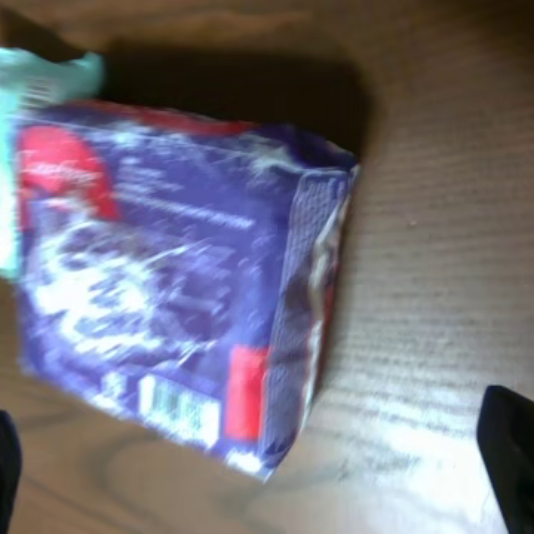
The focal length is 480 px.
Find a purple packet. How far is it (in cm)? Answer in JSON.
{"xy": [184, 206], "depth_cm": 15.0}
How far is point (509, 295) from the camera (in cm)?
16.7
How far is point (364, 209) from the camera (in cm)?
18.2
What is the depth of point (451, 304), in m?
0.176
